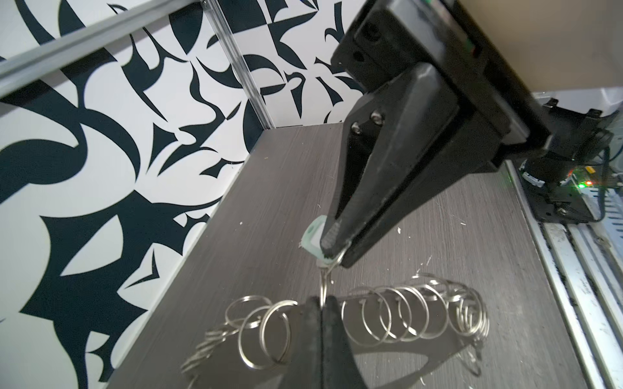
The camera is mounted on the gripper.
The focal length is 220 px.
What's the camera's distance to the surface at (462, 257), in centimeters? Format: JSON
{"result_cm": 37.3}

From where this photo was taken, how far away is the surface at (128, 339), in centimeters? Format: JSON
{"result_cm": 45.8}

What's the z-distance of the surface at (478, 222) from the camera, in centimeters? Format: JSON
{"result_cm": 40.2}

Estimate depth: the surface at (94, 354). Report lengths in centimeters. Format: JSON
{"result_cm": 41.1}

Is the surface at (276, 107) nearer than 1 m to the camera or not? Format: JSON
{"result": true}

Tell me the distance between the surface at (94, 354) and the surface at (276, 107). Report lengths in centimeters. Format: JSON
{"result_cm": 77.0}

